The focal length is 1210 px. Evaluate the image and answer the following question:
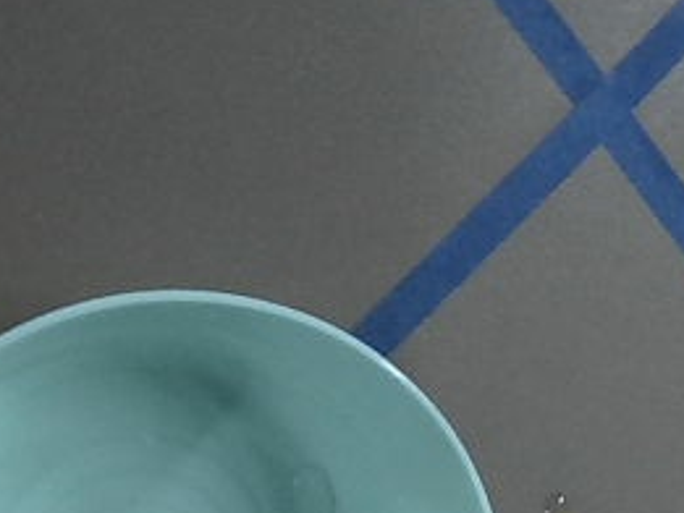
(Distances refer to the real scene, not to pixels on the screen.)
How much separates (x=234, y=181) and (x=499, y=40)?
64 mm

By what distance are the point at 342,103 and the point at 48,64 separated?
58mm

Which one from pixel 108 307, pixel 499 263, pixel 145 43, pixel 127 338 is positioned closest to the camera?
pixel 108 307

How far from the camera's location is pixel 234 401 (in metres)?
0.233

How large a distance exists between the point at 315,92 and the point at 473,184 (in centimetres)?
3.9

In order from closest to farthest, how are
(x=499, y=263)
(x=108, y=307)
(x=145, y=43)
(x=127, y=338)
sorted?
(x=108, y=307), (x=127, y=338), (x=145, y=43), (x=499, y=263)

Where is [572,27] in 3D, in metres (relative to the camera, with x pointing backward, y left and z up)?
(-0.265, -0.049, 0.048)

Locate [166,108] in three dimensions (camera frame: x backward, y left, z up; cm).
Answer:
(-23.6, 3.4, 2.8)

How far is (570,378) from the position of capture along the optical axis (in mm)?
267

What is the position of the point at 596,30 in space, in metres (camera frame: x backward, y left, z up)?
(-0.267, -0.054, 0.048)

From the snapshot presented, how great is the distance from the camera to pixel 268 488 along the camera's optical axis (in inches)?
9.38

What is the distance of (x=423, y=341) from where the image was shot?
256 millimetres

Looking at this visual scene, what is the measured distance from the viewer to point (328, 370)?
21.0 centimetres

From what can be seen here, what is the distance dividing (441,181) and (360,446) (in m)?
0.062

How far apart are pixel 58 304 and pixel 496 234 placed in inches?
3.67

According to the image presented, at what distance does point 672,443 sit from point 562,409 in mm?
30

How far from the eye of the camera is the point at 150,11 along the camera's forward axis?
235 mm

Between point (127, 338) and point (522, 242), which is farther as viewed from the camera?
point (522, 242)

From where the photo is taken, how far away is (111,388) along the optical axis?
227 mm

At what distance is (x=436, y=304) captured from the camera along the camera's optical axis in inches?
10.09

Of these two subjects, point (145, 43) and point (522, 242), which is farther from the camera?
point (522, 242)

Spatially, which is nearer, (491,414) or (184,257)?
(184,257)

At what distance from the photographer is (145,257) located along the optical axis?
9.26 inches
